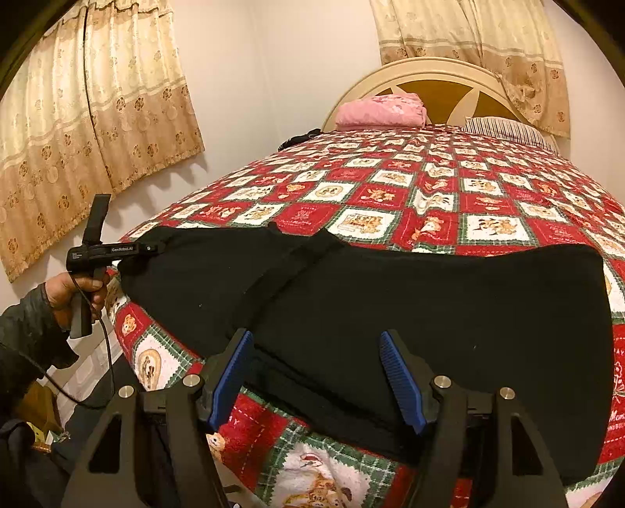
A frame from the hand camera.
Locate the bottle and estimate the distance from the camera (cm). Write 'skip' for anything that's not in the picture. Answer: skip
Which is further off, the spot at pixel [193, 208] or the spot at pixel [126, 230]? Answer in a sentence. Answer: The spot at pixel [126, 230] is farther.
